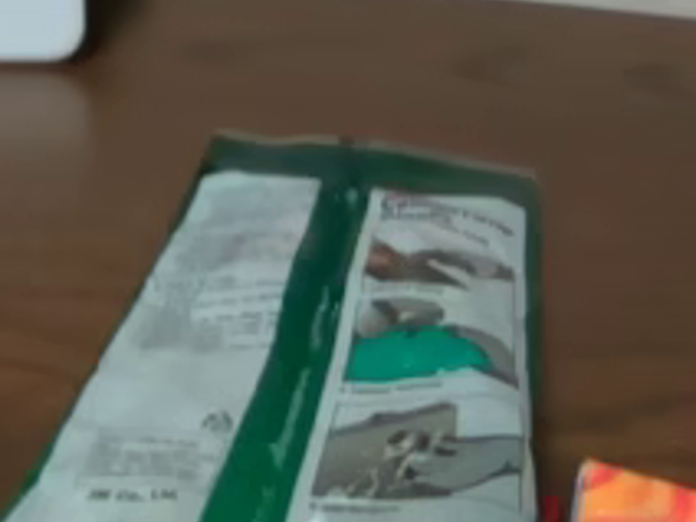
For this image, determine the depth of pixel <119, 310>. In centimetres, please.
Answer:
Depth: 37.6 centimetres.
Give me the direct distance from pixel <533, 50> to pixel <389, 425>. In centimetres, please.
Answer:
Straight line: 31.8 centimetres.
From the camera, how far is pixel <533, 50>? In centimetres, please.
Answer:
Estimated at 55.1 centimetres.
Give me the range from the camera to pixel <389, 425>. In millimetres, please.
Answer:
Looks like 287 millimetres.
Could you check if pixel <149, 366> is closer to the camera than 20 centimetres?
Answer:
No.
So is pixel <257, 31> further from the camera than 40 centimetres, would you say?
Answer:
Yes.
